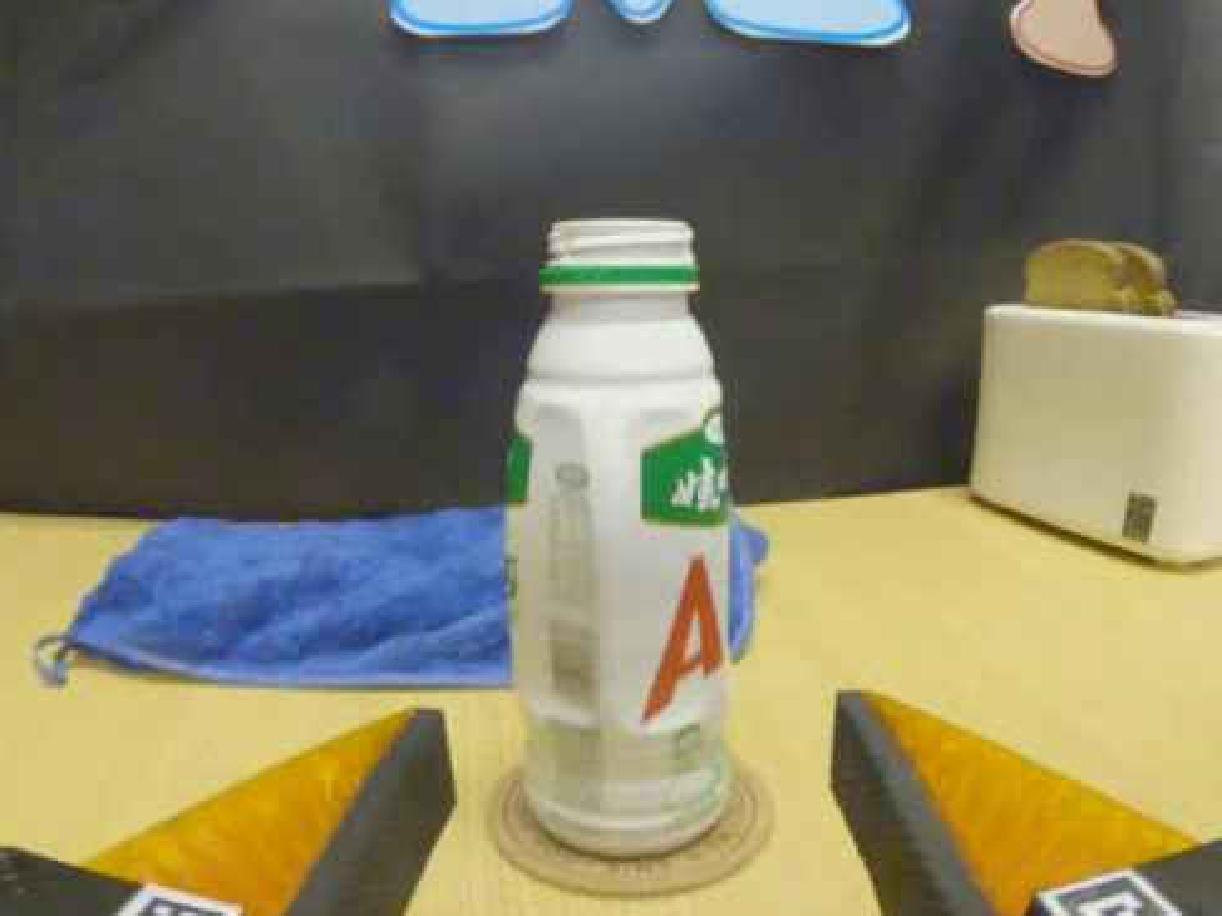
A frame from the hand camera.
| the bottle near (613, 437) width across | 2.2 inches |
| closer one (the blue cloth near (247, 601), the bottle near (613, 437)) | The bottle |
